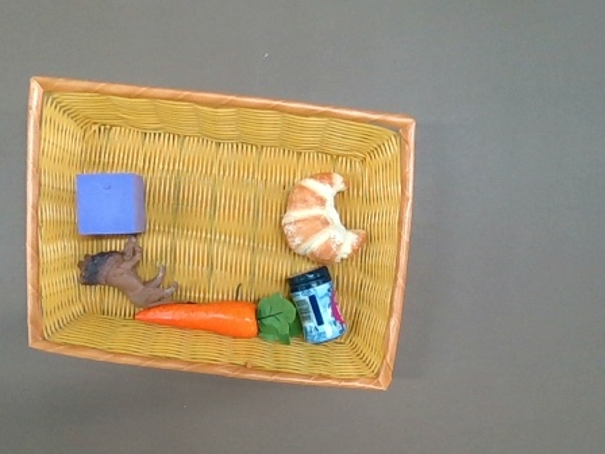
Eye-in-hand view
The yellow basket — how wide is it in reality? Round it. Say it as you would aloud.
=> forty centimetres
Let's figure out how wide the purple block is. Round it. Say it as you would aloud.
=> seven centimetres
